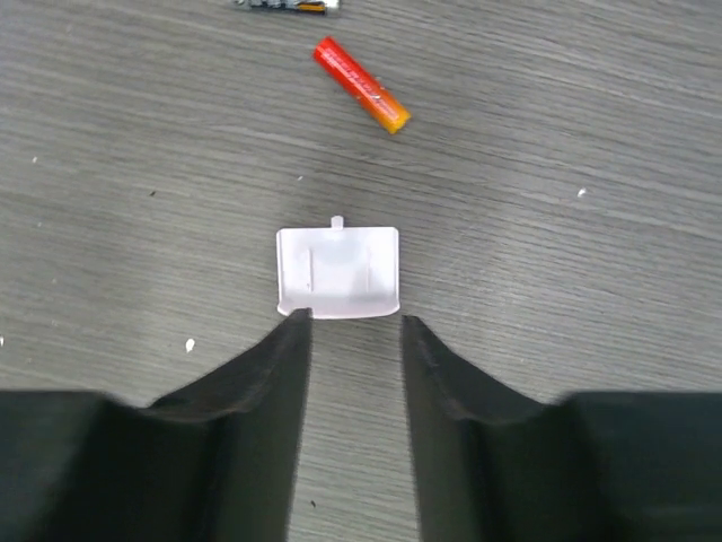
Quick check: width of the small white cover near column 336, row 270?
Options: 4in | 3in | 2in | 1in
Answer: 2in
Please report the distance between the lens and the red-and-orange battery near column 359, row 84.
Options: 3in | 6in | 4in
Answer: 6in
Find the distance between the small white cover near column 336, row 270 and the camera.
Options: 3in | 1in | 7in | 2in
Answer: 7in
